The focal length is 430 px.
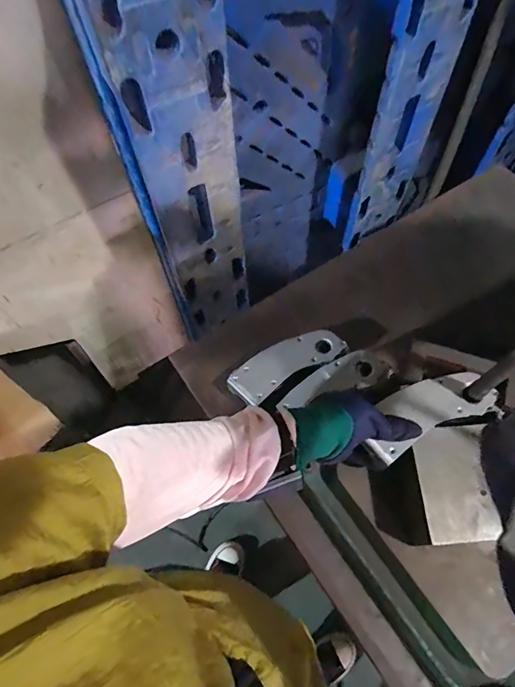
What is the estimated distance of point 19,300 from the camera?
871 millimetres

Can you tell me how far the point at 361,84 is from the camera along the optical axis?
82.4 centimetres

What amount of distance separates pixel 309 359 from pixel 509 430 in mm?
464

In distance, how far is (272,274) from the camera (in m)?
1.176

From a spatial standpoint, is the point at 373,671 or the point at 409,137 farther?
the point at 373,671

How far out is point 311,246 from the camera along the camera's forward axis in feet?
3.856

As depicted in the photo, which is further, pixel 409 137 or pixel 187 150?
pixel 409 137

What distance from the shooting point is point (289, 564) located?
3.983 feet

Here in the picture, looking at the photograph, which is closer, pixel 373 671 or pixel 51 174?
pixel 51 174

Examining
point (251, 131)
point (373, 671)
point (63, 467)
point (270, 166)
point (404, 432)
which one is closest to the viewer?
point (63, 467)

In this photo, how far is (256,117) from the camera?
770 mm

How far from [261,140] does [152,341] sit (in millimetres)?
667

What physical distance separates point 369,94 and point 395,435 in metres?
0.707

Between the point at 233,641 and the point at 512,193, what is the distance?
0.899 m

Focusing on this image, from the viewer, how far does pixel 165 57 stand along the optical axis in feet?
1.649

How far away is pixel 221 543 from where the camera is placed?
1.228m

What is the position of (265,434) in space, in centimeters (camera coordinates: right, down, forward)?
(0.9, 8.8, 40.8)

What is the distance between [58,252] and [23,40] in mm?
326

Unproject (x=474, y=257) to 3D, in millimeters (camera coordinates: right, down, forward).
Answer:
(410, -162, 789)

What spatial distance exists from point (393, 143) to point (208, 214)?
15.16 inches

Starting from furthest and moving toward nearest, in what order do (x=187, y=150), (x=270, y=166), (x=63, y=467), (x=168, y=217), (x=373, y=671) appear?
(x=373, y=671) → (x=270, y=166) → (x=168, y=217) → (x=187, y=150) → (x=63, y=467)

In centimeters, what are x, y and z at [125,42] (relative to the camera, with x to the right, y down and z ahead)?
(-13.5, -31.1, 47.0)

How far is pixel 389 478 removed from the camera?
21.10 inches
